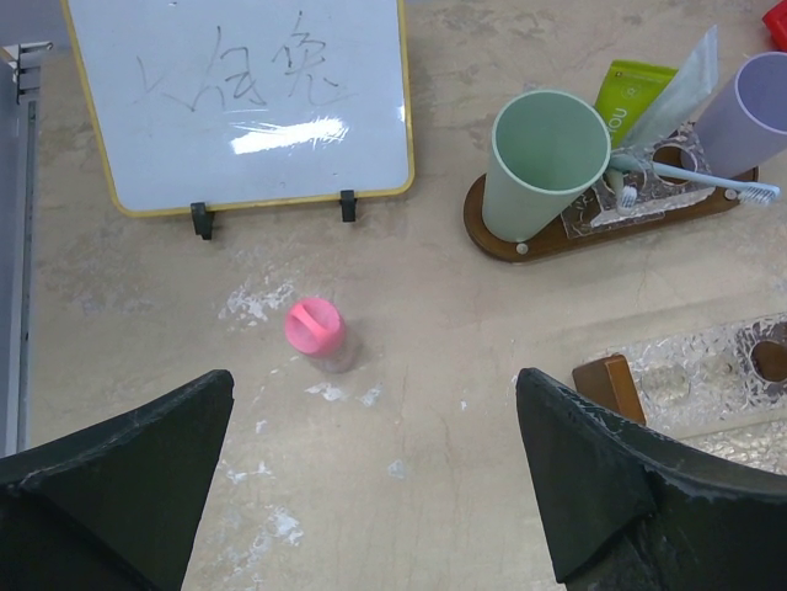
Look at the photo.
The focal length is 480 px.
(1) Side of the purple cup with respect to the end effector: left or right?
Solution: right
(2) Side of the pale toothbrush @ (760, 193) with respect to the end effector: left or right?
Solution: right
(3) Side of the pink-capped bottle with respect to the end effector: left or right?
Solution: left
(4) fingertips to the pink-capped bottle, forward component along the gripper's pointing direction only? In cm, please.
Solution: 12.9
(5) How far forward until the jaws are level with the pale toothbrush @ (760, 193)? In cm, please.
Solution: 20.4
(6) How far from the camera would you say the purple cup is? In cm, please.
Solution: 39.3
